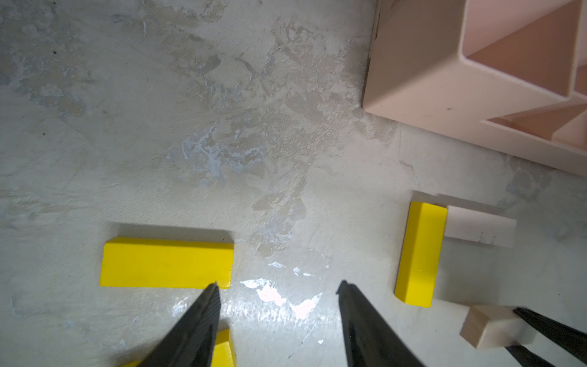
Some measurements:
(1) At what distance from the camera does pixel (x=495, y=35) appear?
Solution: Approx. 6.4 inches
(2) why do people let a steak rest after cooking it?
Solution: resting lets the juices settle back into the meat so fewer run out when it's cut.
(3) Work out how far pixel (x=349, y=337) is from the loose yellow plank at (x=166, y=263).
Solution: Approx. 5.3 inches
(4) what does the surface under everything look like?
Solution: it's a mottled grey with lighter, worn-looking patches and some shiny spots.
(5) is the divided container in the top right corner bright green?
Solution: no, the container in the top right is a pinkish colour, not green.
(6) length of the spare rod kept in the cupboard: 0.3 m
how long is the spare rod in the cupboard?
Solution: the spare rod is 0.3 m long.
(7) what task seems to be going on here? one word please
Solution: building
